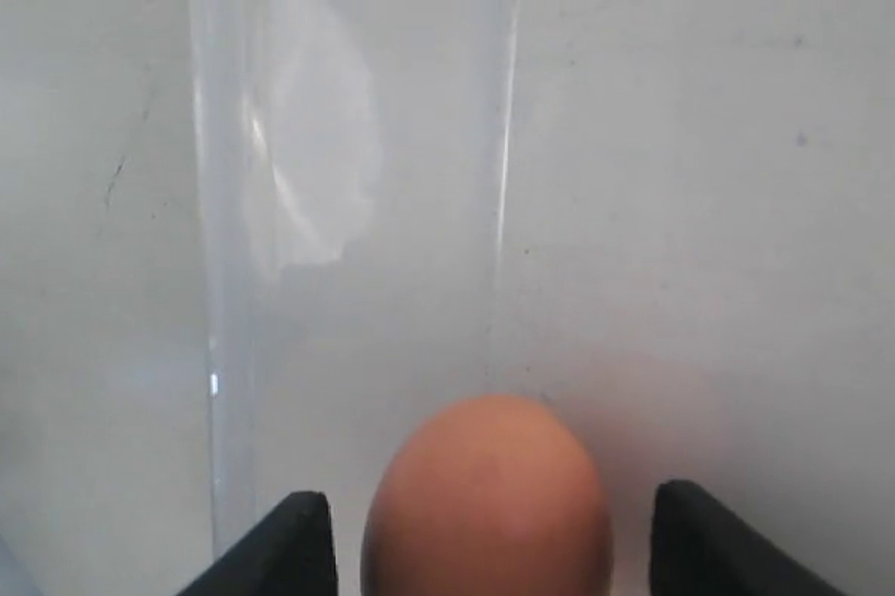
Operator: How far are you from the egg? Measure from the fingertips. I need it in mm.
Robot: 13
